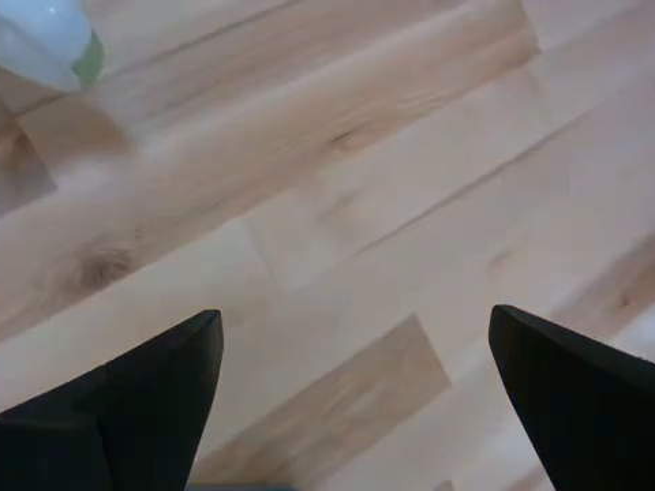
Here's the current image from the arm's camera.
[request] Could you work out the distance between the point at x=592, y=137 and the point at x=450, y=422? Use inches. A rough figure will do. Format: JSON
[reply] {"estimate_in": 8}
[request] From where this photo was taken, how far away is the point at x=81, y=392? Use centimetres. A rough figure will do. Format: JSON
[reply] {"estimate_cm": 6}
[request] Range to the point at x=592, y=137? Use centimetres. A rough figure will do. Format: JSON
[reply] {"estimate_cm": 28}
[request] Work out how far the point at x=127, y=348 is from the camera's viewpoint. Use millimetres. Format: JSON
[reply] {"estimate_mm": 186}
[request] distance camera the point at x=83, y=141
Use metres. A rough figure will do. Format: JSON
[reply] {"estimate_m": 0.18}
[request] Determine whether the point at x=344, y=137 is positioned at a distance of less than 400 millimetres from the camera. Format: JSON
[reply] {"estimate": true}
